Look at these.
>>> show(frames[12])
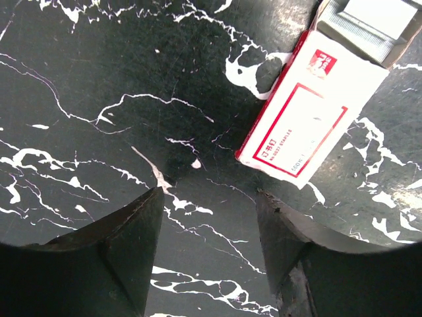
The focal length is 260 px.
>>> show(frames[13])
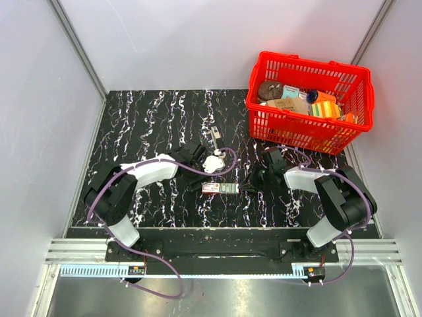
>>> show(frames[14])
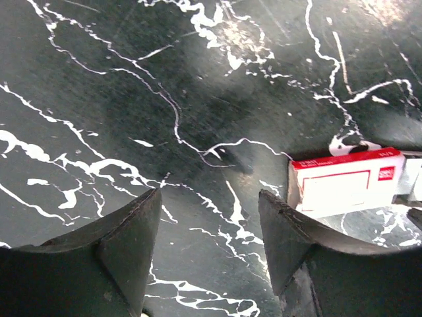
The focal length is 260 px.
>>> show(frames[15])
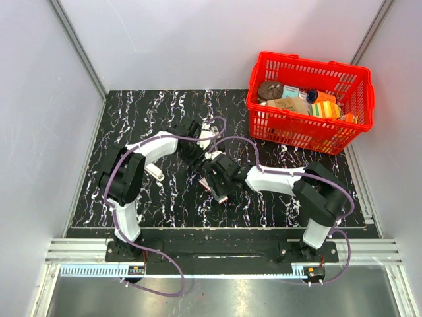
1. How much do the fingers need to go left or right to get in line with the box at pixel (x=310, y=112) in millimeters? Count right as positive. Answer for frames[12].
+48
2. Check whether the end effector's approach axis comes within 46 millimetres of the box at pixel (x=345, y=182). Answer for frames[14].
No
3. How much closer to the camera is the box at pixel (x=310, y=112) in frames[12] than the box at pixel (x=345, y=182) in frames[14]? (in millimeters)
40
